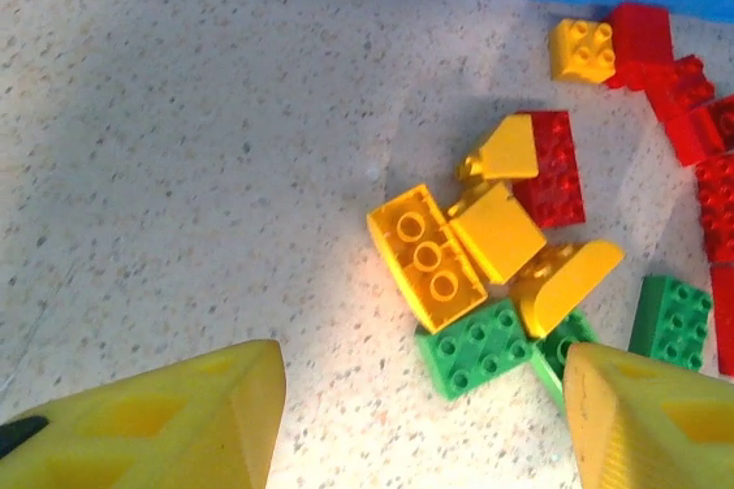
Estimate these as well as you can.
wondering how long the yellow brick at (x=427, y=256) is
Answer:
6.4 centimetres
Please work out how wide the yellow brick at (x=427, y=256) is.
Answer:
3.5 centimetres
What's the straight distance from the green brick at (x=475, y=347) over to the yellow brick at (x=427, y=256)?
Answer:
4.9 centimetres
